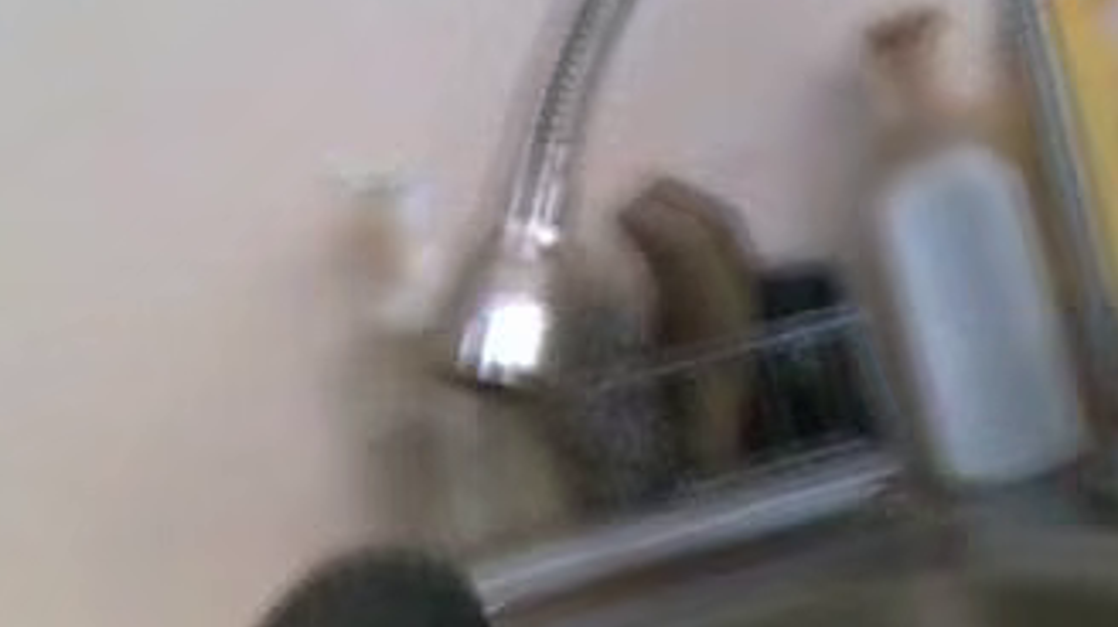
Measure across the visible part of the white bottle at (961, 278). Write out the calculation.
Physical size ≈ 18.9 cm
Endpoints: (897, 19), (1012, 479)
Apparent size = √((1012 − 897)² + (479 − 19)²) = 474 px
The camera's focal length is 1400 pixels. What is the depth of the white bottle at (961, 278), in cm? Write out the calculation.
Depth = focal length × physical size ÷ apparent size = 1400 × 18.9 ÷ 474 = 55.8 cm
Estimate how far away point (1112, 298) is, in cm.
50.4
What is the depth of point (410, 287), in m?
0.547
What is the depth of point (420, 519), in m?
0.567
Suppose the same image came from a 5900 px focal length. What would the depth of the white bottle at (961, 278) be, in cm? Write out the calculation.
Depth = focal length × physical size ÷ apparent size = 5900 × 18.9 ÷ 474 = 235.3 cm
